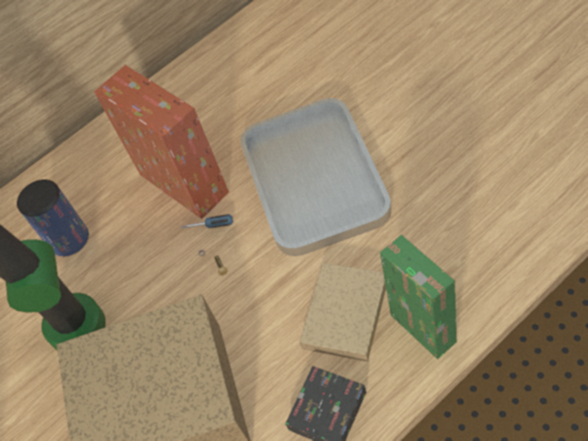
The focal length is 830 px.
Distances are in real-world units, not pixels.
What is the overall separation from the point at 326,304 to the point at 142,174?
1.306ft

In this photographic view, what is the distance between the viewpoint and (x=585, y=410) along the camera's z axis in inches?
70.29

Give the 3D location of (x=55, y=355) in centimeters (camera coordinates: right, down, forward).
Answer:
(-34.4, 19.4, 120.2)

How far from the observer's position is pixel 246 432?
1070 mm

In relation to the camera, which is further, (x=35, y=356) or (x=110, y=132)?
(x=110, y=132)

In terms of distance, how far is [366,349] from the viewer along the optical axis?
1.097m

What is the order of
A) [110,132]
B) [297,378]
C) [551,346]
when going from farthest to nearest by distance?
[551,346] > [110,132] > [297,378]

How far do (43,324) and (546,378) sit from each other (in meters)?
1.138

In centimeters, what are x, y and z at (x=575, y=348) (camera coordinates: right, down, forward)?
(63.0, 28.7, 186.4)

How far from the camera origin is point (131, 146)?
1266 millimetres

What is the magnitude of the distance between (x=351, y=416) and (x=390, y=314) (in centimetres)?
16.0

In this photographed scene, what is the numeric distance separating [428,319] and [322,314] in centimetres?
17.3

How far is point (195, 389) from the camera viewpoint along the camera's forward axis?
102.9 centimetres

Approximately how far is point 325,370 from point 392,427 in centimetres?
11.1

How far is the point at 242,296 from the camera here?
3.943 ft

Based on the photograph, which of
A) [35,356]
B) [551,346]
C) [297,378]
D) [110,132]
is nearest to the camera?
[297,378]

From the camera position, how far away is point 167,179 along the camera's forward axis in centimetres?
125.9

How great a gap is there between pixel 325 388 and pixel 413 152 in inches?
16.30

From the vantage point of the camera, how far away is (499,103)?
1312 millimetres

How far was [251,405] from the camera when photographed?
3.633ft

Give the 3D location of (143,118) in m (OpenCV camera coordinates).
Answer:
(-0.207, -0.140, 1.145)
